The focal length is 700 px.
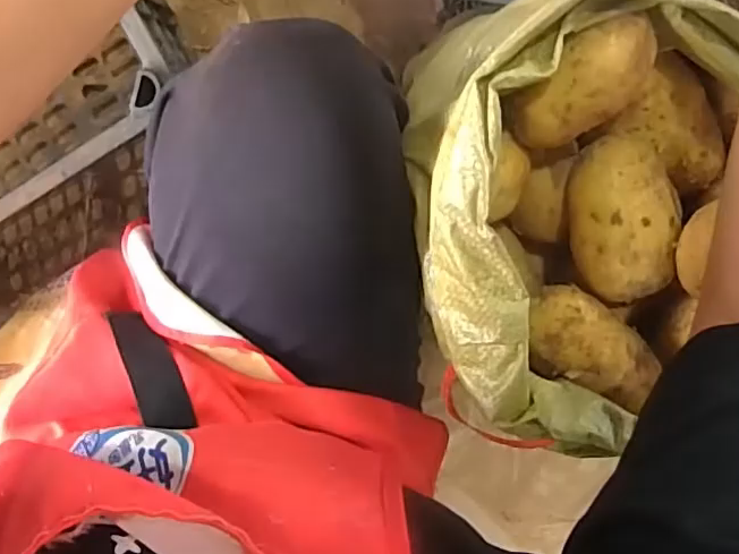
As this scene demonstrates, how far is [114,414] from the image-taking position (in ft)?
1.324

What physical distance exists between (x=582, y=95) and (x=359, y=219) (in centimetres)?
14.0

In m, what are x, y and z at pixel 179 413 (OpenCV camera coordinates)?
(-0.109, 0.084, 0.397)

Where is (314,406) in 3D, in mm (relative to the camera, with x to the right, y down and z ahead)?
(-34, 82, 431)

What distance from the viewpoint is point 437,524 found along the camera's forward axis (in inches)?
11.38

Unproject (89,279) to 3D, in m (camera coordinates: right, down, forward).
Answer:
(-0.222, 0.010, 0.528)

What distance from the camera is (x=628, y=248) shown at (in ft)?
1.294

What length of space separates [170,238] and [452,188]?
18.5 cm

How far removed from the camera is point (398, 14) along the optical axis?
0.754m

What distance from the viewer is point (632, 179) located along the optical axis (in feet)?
1.287

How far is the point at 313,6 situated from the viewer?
743 millimetres

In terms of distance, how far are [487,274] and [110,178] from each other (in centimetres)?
53.0

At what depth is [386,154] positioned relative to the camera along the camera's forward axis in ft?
1.287

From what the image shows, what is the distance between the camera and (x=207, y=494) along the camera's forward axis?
288mm

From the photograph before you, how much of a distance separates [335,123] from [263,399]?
17.9cm

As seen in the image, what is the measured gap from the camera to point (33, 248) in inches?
30.31
